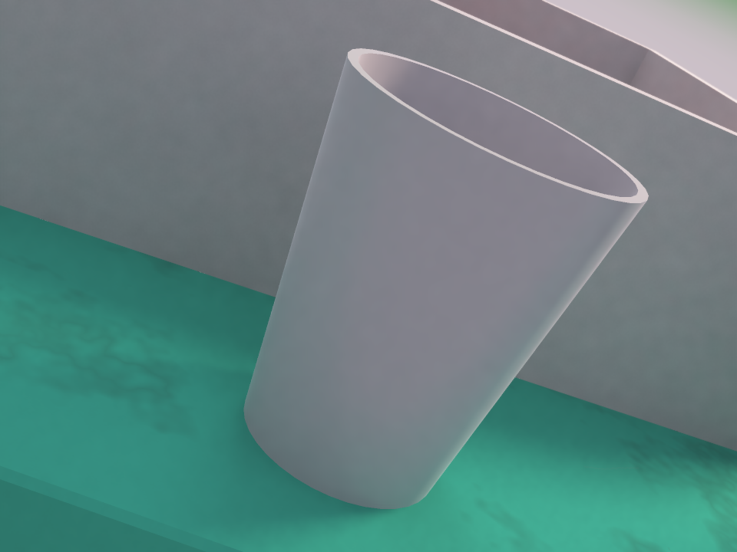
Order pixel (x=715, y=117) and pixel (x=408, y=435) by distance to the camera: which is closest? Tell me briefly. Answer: Pixel (x=408, y=435).
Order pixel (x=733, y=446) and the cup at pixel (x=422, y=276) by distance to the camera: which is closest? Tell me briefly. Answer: The cup at pixel (x=422, y=276).
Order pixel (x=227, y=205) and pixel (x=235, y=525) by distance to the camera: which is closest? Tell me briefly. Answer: Pixel (x=235, y=525).
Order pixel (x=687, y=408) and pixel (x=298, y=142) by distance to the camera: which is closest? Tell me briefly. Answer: Pixel (x=298, y=142).
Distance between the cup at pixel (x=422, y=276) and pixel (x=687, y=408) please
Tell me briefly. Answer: Approximately 224 mm.
